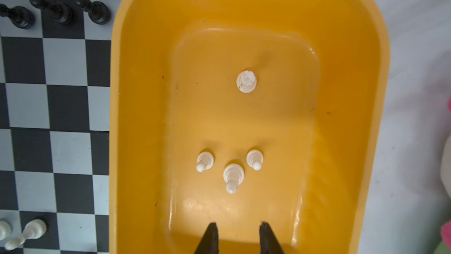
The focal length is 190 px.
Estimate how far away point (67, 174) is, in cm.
17.0
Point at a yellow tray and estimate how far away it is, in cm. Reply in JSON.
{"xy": [137, 111], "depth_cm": 13.5}
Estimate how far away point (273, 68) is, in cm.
17.2
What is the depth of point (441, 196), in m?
0.18
